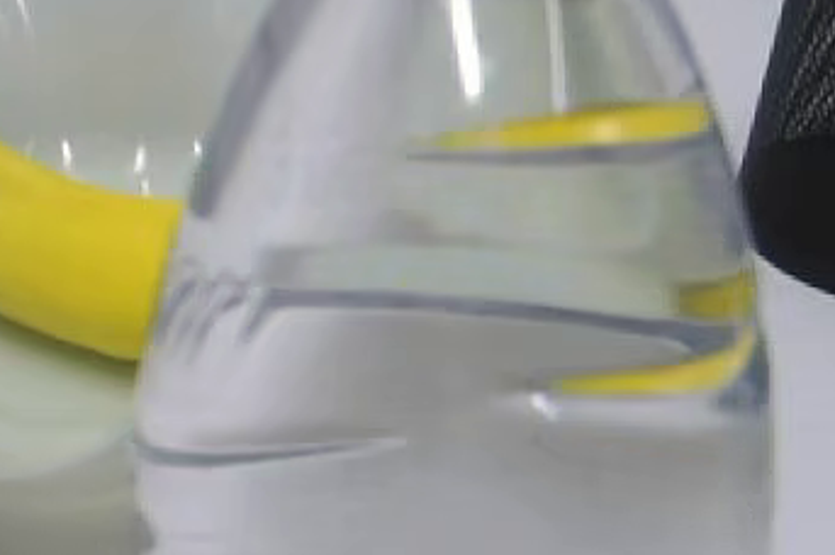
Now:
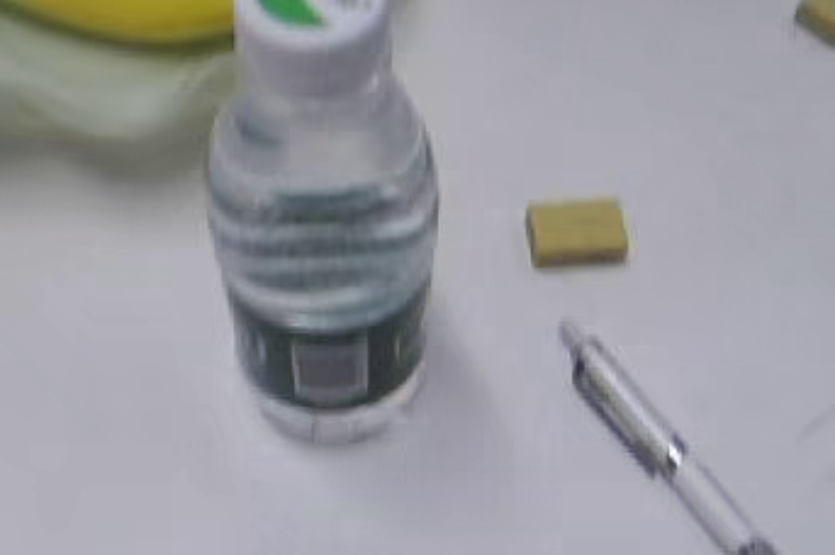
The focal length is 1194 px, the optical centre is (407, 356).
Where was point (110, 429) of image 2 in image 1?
out of view
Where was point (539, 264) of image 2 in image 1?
out of view
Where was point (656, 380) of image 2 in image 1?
out of view
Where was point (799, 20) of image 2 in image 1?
out of view
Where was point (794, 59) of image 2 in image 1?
out of view
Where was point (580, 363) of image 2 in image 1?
out of view
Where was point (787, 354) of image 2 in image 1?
out of view
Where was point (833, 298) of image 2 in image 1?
out of view
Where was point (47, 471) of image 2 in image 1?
out of view
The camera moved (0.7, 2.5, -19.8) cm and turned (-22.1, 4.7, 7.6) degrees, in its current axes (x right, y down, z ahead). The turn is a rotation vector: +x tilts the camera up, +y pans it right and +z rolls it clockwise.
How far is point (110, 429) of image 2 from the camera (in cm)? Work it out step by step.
In image 1: out of view, so can't triangulate
Depth by eye: about 37.7 cm
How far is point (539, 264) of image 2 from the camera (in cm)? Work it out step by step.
In image 1: out of view, so can't triangulate
Depth by eye: about 40.9 cm
